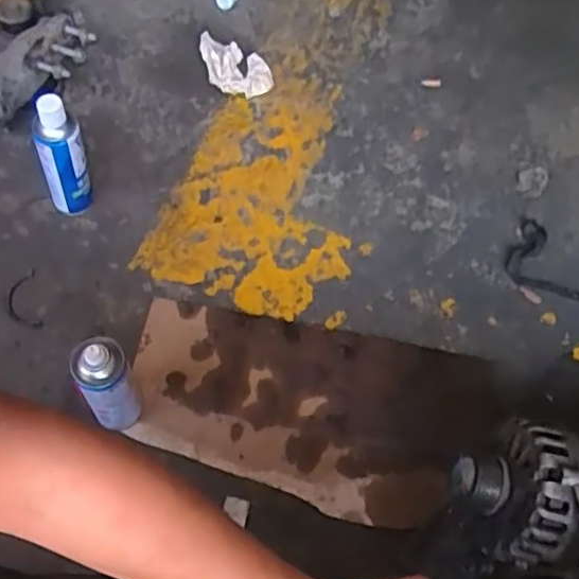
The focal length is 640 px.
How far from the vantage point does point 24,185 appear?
1.036m

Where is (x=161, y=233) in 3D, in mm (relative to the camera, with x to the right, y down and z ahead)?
(-207, -83, 1010)

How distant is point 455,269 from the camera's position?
1042mm

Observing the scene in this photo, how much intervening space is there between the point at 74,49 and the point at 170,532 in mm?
969

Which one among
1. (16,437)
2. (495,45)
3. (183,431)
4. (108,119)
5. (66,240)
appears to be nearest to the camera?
(16,437)

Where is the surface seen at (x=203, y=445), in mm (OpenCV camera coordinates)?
(-118, 211, 828)

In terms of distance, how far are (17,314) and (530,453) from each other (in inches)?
27.53

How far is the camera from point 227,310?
953 mm

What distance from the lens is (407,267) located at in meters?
1.032

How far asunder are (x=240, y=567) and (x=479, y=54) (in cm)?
111.6

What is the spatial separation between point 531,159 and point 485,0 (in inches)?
15.34

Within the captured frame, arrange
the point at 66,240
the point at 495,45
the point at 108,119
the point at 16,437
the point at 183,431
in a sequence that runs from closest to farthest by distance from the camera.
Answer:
the point at 16,437
the point at 183,431
the point at 66,240
the point at 108,119
the point at 495,45

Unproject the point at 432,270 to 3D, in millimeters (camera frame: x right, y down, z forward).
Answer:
(206, -20, 1035)

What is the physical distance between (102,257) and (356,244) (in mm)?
398

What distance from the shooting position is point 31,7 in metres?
1.118

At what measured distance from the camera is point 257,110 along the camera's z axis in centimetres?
116.6

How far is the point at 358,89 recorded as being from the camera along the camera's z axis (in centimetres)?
121.7

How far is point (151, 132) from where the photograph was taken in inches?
43.84

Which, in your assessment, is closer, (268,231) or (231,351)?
(231,351)

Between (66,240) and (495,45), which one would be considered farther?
(495,45)

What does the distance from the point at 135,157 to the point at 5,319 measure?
35.7 cm

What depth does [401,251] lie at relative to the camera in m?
1.051

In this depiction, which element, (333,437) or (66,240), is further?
(66,240)
